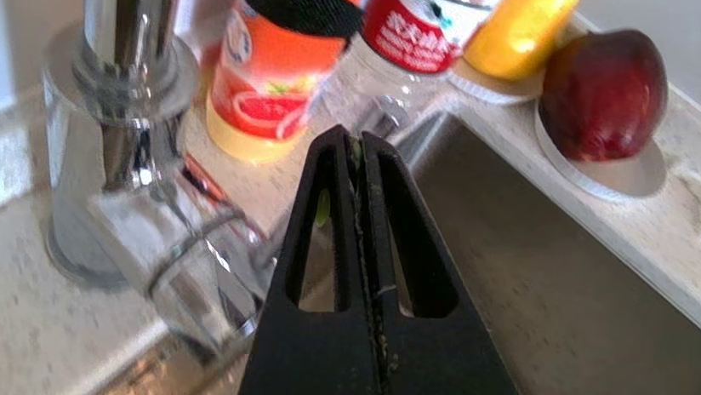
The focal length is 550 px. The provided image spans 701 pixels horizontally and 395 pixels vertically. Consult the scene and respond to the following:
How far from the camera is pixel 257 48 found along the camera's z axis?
8.81 inches

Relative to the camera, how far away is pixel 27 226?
21.8cm

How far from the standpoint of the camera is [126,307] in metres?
0.220

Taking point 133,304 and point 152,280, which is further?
point 133,304

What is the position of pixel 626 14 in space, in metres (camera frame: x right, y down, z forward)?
(0.198, -0.133, 0.408)

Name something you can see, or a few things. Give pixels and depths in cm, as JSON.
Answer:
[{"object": "chrome tap", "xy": [129, 76], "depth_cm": 14.6}, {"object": "orange bottle", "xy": [291, 17], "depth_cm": 20.8}, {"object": "red fruit", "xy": [601, 94], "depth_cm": 35.3}]

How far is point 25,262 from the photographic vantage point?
0.211 metres

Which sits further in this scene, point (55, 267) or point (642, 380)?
point (642, 380)

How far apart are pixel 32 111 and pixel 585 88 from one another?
12.43 inches

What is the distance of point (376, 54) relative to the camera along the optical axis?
279 mm

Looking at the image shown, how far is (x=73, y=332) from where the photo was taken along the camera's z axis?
8.16 inches

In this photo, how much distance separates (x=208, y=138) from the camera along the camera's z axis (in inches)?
10.82

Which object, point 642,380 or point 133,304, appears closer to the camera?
point 133,304

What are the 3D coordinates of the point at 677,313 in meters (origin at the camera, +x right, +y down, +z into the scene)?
(0.212, 0.075, 0.381)

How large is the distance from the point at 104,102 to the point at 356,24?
0.112m

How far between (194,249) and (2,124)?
9.8cm

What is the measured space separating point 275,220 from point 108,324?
9.1 cm

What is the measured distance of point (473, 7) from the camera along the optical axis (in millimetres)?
253
